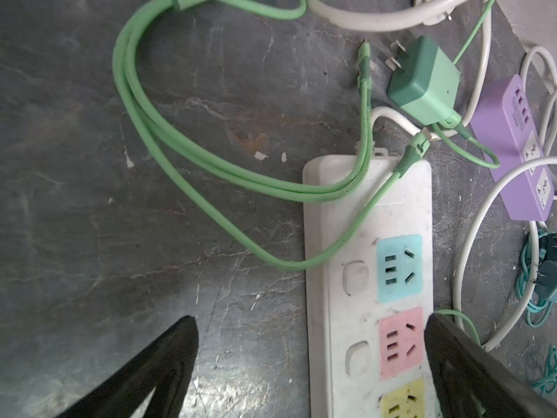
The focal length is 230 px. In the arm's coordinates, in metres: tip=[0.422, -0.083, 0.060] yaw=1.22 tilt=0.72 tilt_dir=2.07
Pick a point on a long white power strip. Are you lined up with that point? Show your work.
Long white power strip: at (369, 291)
Spot straight below the gripper: (269, 297)
Error right in the image ≈ 0.045 m
Error up in the image ≈ 0.005 m
Image right, in the arm's axes = (cos(yaw), sin(yaw)) = (cos(1.22), sin(1.22)) = (0.344, 0.939)
Image up, in the arm's axes = (-sin(yaw), cos(yaw)) = (-0.939, 0.344)
Move = error right · image right + error up · image up = 0.045 · (0.344, 0.939) + 0.005 · (-0.939, 0.344) = (0.011, 0.044) m
Goal = tip + move = (0.422, -0.083) + (0.011, 0.044) = (0.433, -0.039) m
Length of the move = √(0.011² + 0.044²) = 0.045 m
Lined up (within 0.02 m)? 0.045 ≥ 0.02, so no
